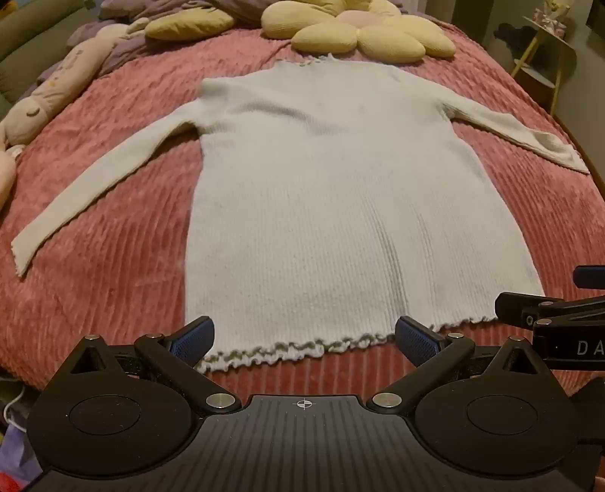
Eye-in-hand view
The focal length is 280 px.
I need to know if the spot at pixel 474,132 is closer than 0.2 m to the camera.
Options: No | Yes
No
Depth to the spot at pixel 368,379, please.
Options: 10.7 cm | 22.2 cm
22.2 cm
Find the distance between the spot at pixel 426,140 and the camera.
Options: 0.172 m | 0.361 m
0.361 m
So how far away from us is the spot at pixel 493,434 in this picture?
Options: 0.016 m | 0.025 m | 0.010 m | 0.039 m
0.039 m
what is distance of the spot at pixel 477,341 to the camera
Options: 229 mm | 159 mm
229 mm
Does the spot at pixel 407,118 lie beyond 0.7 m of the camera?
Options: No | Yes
No
